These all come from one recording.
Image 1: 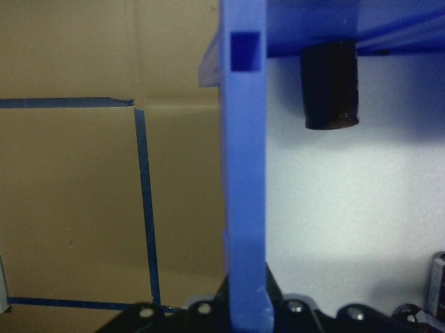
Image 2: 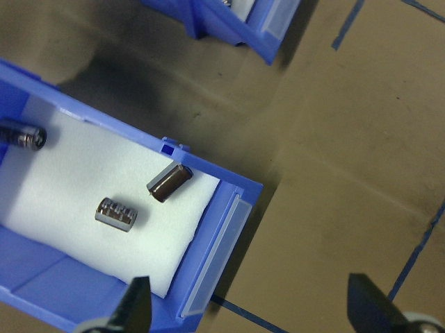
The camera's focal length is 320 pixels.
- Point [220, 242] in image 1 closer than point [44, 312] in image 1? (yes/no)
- Yes.
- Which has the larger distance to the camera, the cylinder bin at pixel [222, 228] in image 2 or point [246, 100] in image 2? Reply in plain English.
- Looks like point [246, 100] in image 2.
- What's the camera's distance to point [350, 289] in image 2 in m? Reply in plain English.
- Roughly 0.143 metres from the viewpoint.
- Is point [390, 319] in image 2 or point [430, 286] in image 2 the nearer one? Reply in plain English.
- Point [390, 319] in image 2 is closer to the camera.
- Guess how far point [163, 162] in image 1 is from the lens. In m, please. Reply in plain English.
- Estimated at 0.333 metres.
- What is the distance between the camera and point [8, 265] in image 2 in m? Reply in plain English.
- 0.335 metres from the camera.
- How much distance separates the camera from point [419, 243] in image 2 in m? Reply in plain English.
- About 0.438 metres from the camera.
